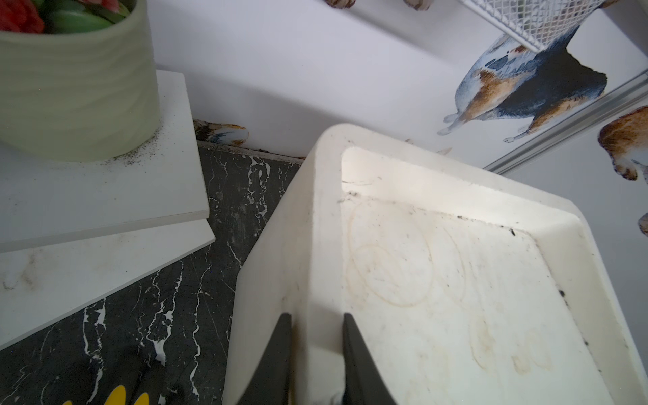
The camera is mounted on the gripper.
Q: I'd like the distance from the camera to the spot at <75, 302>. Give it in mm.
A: 228 mm.
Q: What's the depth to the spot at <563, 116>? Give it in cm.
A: 46.3 cm.
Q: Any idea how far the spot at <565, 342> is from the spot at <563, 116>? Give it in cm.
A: 50.3 cm.
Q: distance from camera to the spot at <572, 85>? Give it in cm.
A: 39.2 cm.
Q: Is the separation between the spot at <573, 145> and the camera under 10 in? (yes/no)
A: No.
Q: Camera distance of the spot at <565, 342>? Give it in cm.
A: 17.0 cm.
